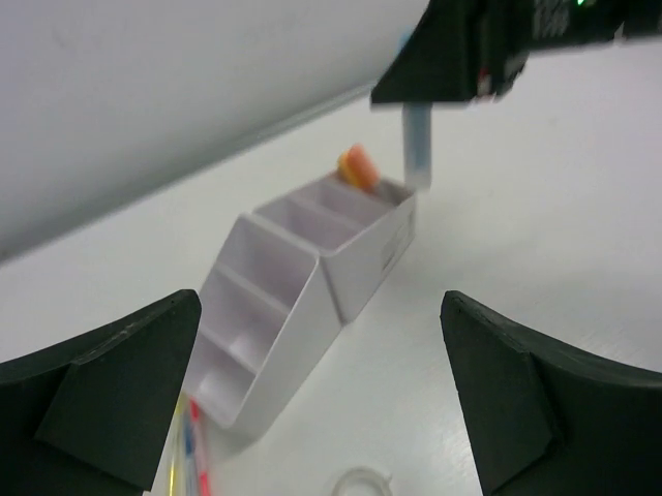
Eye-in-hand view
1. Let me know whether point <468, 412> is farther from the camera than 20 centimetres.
No.
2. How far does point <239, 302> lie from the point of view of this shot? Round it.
Around 40 centimetres.
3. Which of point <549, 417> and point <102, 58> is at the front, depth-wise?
Point <549, 417>.
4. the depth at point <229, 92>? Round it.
Around 62 centimetres.
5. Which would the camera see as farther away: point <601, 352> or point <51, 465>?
Point <601, 352>.
